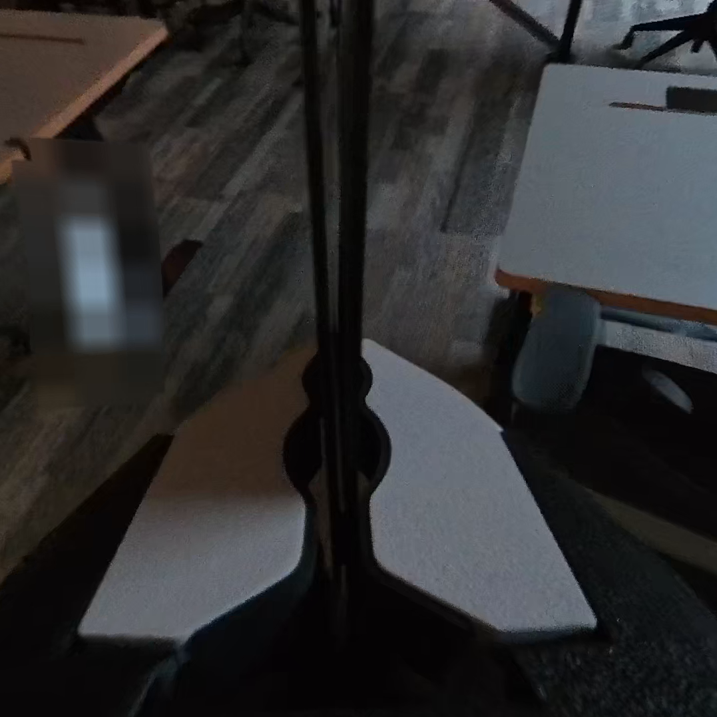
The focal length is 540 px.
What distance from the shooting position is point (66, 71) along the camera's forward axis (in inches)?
53.82

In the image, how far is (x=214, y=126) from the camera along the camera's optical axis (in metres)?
2.632

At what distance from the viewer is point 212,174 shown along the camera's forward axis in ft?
7.788

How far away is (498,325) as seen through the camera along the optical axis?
1749 millimetres

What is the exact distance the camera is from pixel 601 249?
94.5 cm

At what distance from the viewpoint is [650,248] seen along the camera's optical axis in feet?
3.085

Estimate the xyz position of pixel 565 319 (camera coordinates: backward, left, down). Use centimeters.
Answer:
(-84.8, -31.9, -5.9)

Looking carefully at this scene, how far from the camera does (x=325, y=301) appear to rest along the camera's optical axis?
0.105 meters

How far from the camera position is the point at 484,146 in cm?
240.7

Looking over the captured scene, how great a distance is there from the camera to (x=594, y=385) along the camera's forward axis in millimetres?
967
